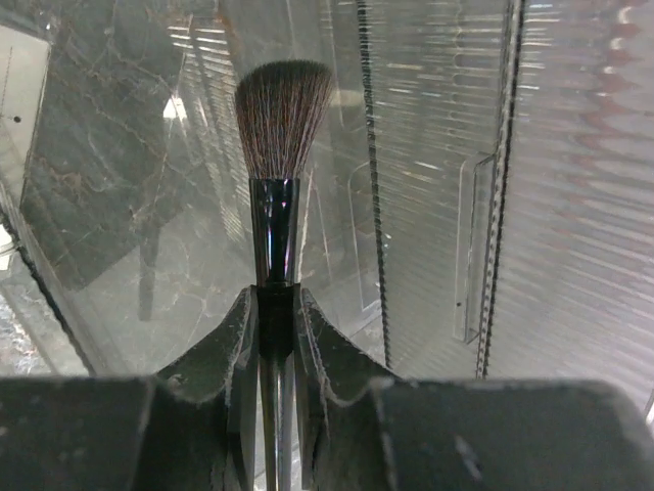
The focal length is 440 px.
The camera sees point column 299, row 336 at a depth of 100 millimetres.
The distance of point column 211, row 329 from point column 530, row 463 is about 204 millimetres.
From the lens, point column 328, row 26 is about 200 millimetres away.
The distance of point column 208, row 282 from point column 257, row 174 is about 95 millimetres.
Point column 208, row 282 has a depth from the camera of 209 millimetres.
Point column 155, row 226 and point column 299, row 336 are 108 millimetres apart.
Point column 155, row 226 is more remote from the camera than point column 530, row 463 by 149 millimetres.
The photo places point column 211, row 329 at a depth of 220 millimetres.
